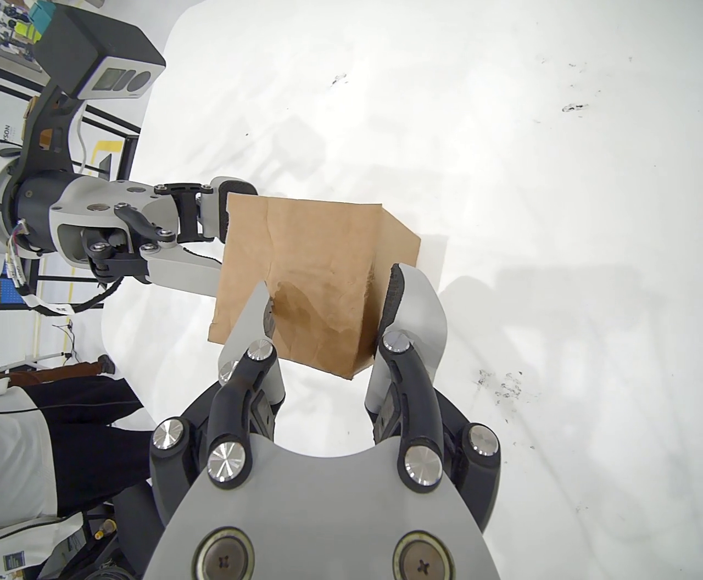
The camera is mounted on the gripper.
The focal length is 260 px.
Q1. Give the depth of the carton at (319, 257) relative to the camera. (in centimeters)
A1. around 10.7 cm

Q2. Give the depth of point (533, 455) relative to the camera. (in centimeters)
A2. around 14.3 cm

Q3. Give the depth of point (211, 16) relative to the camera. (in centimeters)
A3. around 32.8 cm

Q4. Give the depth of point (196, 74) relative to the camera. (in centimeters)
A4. around 33.9 cm

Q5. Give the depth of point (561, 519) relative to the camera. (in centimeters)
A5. around 13.3 cm

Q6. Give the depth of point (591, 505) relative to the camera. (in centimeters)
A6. around 12.6 cm

